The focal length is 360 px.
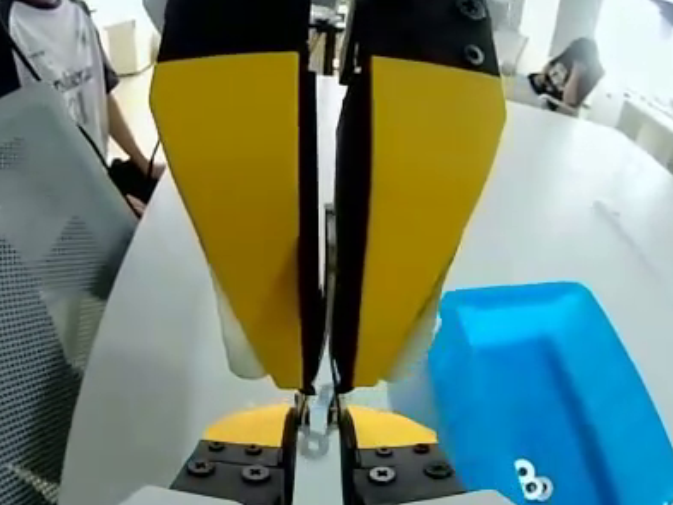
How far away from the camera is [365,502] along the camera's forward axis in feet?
0.20

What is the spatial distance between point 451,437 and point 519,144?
0.52m

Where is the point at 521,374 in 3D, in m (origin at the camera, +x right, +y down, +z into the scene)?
(0.124, 0.082, 0.210)

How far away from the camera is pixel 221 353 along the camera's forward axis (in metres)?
0.21

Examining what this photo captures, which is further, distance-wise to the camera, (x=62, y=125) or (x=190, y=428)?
(x=62, y=125)

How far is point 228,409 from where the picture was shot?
0.18 m

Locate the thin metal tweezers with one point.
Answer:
[315,435]

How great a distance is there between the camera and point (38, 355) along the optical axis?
17.1cm

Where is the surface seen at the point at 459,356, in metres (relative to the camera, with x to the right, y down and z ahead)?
(0.063, 0.053, 0.171)

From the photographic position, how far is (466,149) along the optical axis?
0.149 feet

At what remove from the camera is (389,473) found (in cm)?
6.9

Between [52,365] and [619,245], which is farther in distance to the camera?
[619,245]

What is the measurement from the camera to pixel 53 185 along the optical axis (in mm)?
210

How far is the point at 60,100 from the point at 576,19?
420.1 centimetres

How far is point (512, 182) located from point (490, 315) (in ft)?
0.96

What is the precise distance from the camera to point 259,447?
0.08 m

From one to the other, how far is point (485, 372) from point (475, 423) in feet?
0.21

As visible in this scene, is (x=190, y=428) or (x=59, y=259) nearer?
(x=190, y=428)
